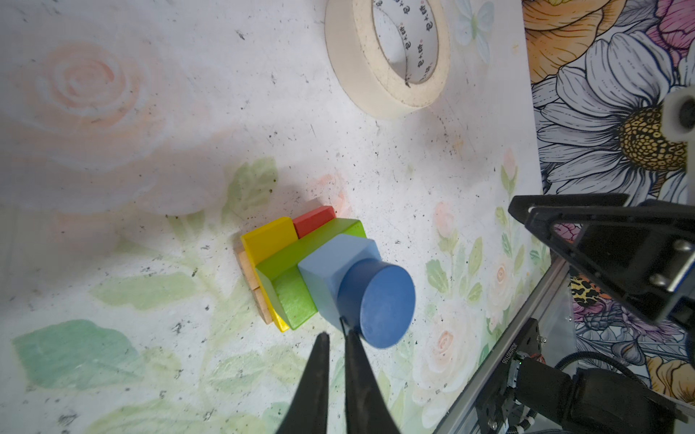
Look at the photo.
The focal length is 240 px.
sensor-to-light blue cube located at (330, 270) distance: 102 millimeters
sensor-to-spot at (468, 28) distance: 315 millimeters
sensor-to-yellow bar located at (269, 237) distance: 145 millimeters
